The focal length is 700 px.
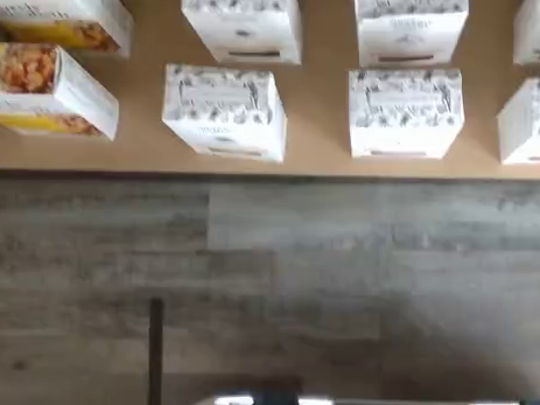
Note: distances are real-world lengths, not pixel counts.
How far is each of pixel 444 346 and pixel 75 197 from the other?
0.57m

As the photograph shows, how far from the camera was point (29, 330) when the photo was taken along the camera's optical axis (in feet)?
3.41

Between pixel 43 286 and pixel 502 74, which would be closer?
pixel 502 74

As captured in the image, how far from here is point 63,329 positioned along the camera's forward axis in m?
1.03

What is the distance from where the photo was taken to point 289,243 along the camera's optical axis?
3.308ft

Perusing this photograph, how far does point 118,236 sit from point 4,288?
0.602 feet

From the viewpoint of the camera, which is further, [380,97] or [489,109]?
[489,109]

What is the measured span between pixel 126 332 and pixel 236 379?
0.17 meters

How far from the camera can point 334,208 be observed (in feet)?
3.30

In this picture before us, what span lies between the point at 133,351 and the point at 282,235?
0.27 metres

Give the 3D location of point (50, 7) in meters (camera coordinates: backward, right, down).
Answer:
(-0.838, -0.257, -0.229)

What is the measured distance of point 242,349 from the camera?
996 mm

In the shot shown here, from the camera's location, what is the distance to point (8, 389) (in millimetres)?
1032

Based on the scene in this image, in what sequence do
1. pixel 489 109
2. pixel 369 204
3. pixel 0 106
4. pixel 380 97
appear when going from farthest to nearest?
pixel 369 204
pixel 489 109
pixel 0 106
pixel 380 97

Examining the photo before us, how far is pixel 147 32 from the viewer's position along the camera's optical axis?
100.6cm

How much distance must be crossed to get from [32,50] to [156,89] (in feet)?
0.74

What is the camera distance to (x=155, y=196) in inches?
41.08

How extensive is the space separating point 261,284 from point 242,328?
0.223ft

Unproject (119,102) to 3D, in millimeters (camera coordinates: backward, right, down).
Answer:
(-996, -211, -141)

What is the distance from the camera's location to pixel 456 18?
0.78 meters

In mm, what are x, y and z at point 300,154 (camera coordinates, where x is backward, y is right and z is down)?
(-947, 41, -65)

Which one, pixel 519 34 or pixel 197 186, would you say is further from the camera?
pixel 197 186

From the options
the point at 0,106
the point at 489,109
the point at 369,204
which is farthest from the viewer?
the point at 369,204
